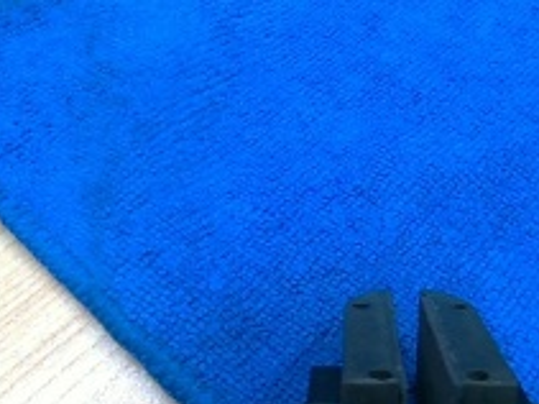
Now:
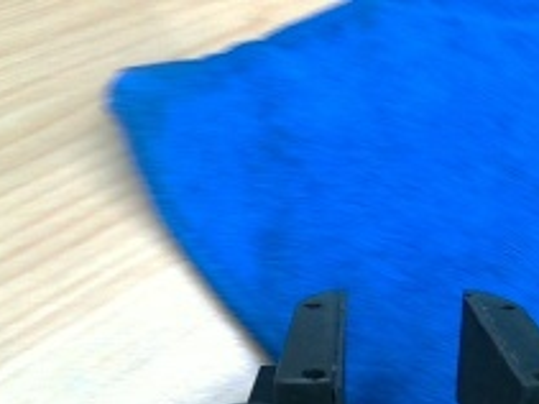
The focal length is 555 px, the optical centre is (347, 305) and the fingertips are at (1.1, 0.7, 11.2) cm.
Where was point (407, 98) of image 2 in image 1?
[253, 9]
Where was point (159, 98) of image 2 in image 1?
out of view
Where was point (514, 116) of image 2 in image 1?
[382, 14]
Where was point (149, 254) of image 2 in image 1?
out of view
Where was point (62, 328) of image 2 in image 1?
out of view
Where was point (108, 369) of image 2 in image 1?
out of view
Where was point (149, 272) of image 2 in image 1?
out of view
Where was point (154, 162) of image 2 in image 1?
out of view
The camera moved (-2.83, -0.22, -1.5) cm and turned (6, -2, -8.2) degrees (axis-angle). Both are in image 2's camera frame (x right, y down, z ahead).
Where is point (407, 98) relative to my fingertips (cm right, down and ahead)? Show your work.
In image 1: (253, 9)
Lens distortion: small
Corrected for the turn = (253, 9) rotated by (-6, 2, 8.2) degrees = (314, 72)
Disparity in x = 314 - 407 = -93 px
Pixels from centre = 314 - 347 = -33 px
Depth = (focal length · move right - pixels from centre · move ahead) / disparity = (555 · (-2.83) - (-33) · (-1.5)) / (-93) = (-1570.65 - 49.5) / (-93) = -1620.15 / (-93) = 17.4 cm
Right of the camera = (x - centre x) · depth / focal length = (407 - 347) · 17.4 / 555 = 1.9 cm
Down from the camera = (y - centre y) · depth / focal length = (98 - 305) · 17.4 / 555 = -6.5 cm
Offset = (right, down, depth) - fingertips = (1.9, -6.5, 17.4) - (1.1, 0.7, 11.2) = (0.8, -7.2, 6.2) cm
If I closed now, would that point be between the fingertips? no
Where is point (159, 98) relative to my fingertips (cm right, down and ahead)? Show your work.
In image 1: out of view, so can't triangulate
Depth ≈ 16.8 cm
Right of the camera = (x - centre x) · depth / focal length = (159 - 347) · 16.8 / 555 = -5.7 cm
Down from the camera = (y - centre y) · depth / focal length = (98 - 305) · 16.8 / 555 = -6.3 cm
Offset = (right, down, depth) - fingertips = (-5.7, -6.3, 16.8) - (1.1, 0.7, 11.2) = (-6.8, -7.0, 5.6) cm
If I closed now, would that point be between the fingertips? no
